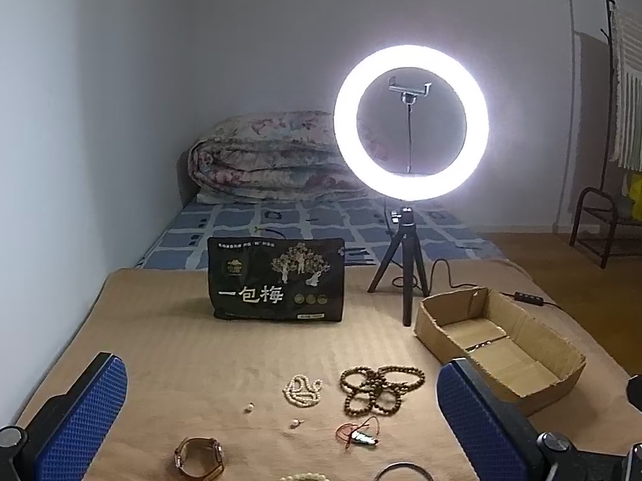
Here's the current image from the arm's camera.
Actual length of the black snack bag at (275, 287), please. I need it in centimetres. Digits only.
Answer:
23.5
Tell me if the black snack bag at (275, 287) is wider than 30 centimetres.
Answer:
no
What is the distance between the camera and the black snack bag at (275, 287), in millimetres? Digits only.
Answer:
643
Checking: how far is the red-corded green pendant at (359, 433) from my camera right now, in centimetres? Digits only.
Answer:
41.2
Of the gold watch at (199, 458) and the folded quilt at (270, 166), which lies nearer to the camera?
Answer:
gold watch
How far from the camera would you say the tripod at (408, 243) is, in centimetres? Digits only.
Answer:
64.0
